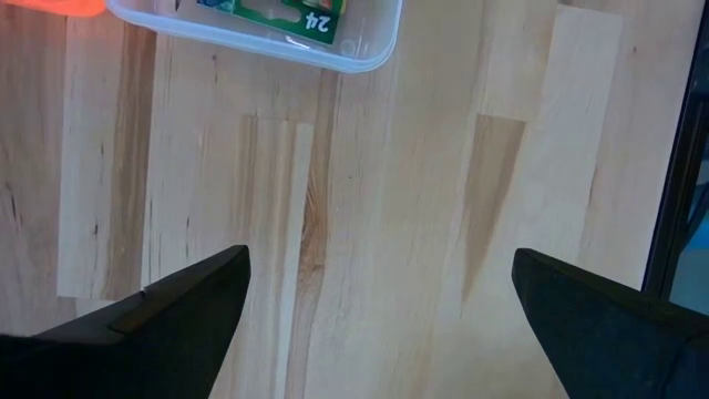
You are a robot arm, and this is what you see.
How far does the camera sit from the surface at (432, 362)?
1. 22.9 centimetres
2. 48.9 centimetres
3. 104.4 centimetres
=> 1
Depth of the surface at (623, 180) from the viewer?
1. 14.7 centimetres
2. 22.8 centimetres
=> 2
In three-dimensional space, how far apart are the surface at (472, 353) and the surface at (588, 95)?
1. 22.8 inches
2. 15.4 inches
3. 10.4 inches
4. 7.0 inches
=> 4
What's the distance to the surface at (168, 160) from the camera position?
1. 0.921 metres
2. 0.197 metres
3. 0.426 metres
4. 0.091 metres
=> 2
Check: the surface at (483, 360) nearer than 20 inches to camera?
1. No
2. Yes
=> 2
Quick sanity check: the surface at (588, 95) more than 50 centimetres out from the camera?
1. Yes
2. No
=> 2
